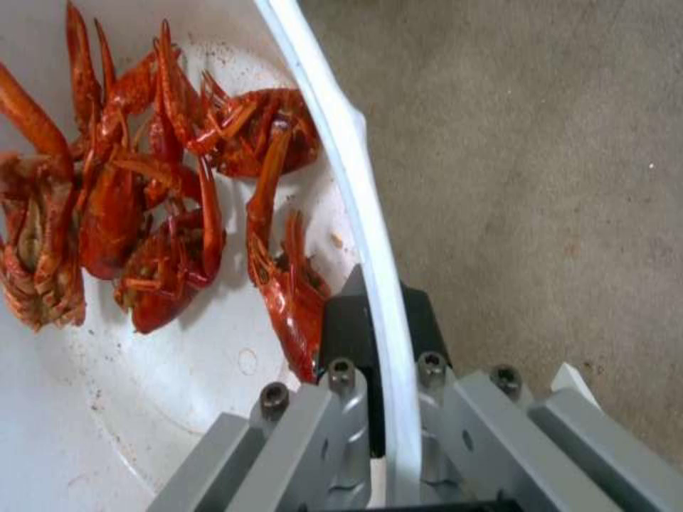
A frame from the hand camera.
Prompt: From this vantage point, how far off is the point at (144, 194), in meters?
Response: Roughly 0.163 meters.

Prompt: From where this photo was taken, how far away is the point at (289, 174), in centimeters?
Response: Roughly 16.0 centimeters.

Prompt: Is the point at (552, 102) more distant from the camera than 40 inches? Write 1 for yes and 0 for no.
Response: 0

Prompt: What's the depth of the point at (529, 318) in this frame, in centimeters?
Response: Roughly 64.2 centimeters.

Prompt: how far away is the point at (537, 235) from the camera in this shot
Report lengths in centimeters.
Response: Roughly 63.4 centimeters.

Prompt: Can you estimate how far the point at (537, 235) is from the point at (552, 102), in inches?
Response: Roughly 7.0 inches.

